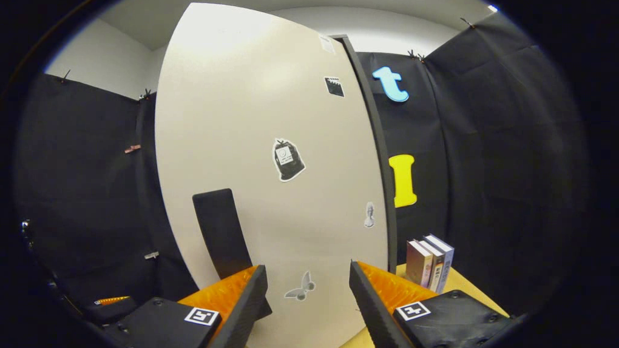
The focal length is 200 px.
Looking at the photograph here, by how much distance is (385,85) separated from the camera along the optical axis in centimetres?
88.1

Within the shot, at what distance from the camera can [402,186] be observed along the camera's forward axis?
892 mm

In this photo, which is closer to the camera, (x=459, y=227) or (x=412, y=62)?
(x=459, y=227)

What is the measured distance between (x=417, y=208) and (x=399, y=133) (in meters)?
0.45

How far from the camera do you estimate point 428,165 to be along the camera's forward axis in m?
0.89

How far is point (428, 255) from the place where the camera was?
1.487 feet

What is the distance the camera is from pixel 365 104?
0.34m

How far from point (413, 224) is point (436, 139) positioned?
532 mm

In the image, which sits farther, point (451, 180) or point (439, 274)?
point (451, 180)

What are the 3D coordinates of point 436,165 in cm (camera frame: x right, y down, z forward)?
(68.0, -5.4, 88.7)

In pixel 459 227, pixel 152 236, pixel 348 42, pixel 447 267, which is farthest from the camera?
pixel 459 227

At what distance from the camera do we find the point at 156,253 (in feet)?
2.18

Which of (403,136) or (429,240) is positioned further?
(403,136)

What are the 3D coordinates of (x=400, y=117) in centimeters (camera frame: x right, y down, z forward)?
(47.2, -33.2, 88.7)

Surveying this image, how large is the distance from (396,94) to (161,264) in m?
1.59

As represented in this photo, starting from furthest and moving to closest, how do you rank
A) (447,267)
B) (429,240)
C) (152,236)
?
(152,236), (429,240), (447,267)

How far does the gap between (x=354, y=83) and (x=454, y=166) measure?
85.7cm

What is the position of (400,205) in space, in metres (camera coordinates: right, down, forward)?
(0.462, 0.179, 0.894)

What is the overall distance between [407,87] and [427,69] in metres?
0.27

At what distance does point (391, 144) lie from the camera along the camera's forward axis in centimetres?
88.8

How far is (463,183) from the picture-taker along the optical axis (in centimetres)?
76.7

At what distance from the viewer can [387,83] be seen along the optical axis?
0.88m

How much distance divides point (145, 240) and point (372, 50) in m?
1.77
